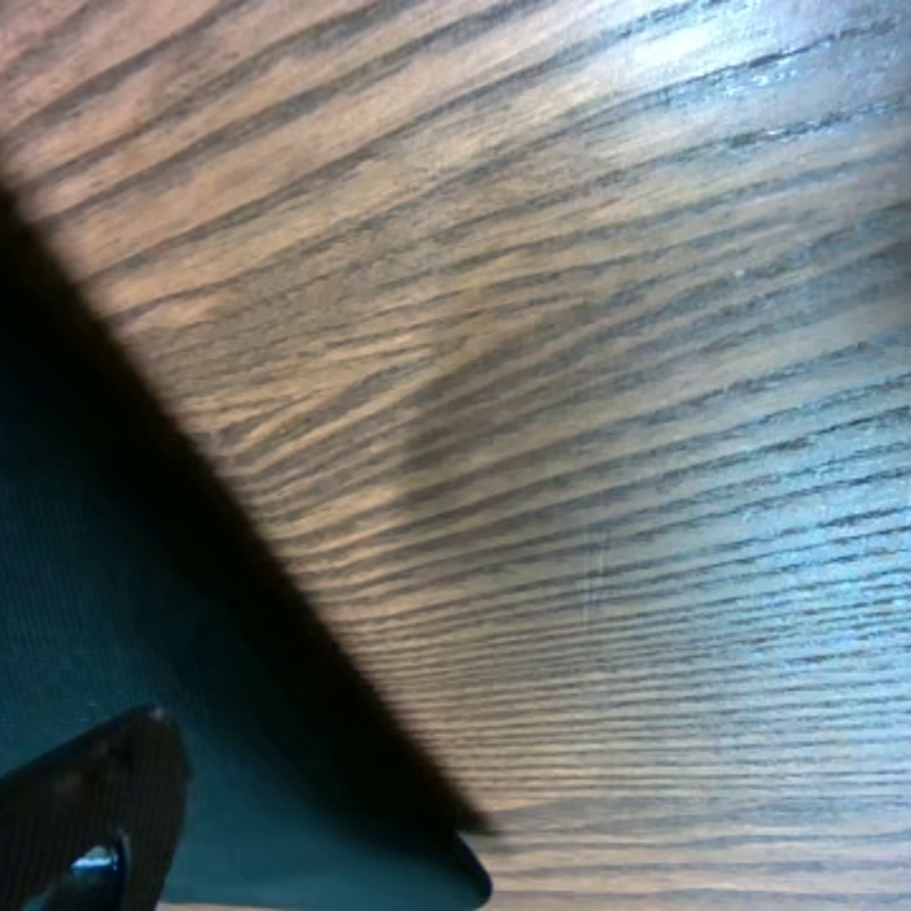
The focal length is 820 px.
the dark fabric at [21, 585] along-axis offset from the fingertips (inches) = 1.7
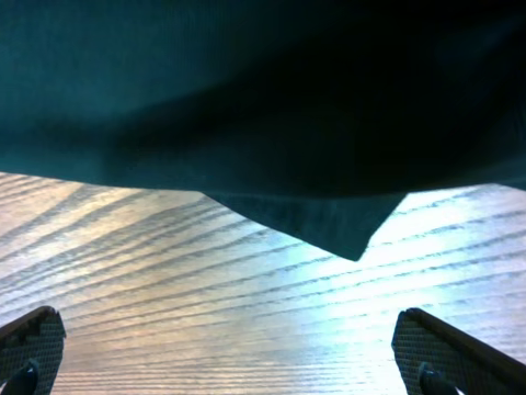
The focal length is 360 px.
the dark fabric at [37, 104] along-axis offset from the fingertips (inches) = 2.5
